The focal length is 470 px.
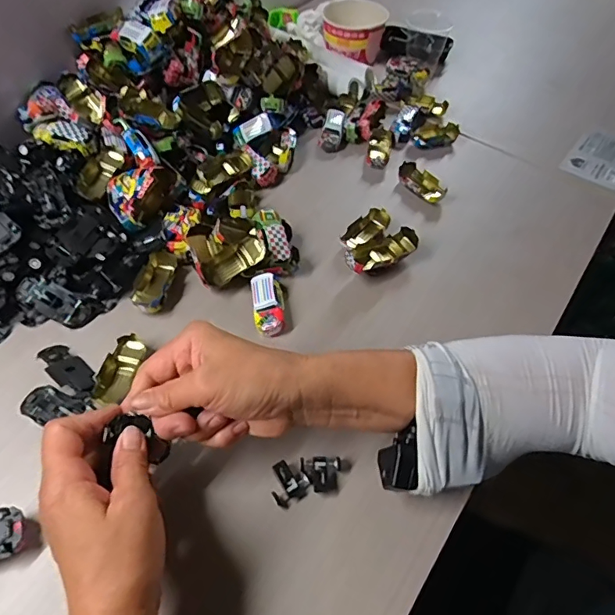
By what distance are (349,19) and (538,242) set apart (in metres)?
0.426

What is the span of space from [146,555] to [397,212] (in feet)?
1.364

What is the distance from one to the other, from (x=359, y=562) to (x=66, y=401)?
0.258 meters

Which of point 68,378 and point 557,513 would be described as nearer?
point 68,378

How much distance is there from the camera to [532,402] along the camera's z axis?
1.057ft

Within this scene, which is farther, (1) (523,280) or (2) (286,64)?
(2) (286,64)

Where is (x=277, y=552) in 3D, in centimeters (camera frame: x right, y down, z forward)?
(-2.1, 17.2, 32.9)

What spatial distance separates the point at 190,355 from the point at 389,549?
196mm

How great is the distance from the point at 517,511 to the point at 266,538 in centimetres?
29.0

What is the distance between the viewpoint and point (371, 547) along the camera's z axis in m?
0.333

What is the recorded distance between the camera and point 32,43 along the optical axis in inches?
21.65

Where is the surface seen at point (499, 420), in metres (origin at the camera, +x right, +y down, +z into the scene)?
(0.134, 0.078, 0.327)

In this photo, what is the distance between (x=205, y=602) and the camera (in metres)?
0.306

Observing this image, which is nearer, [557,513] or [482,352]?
[482,352]

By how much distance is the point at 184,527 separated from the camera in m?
0.333

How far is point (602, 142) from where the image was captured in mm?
562

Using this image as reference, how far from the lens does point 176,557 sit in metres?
0.322

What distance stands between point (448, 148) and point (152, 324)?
1.355 feet

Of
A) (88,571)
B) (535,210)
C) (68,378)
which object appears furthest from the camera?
(535,210)

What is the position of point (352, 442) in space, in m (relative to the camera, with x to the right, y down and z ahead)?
(0.035, 0.106, 0.368)

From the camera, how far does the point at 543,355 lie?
33.9 centimetres

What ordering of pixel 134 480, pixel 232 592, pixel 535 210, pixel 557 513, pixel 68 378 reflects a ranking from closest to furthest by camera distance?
pixel 134 480
pixel 232 592
pixel 68 378
pixel 557 513
pixel 535 210

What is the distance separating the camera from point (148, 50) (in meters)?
0.504
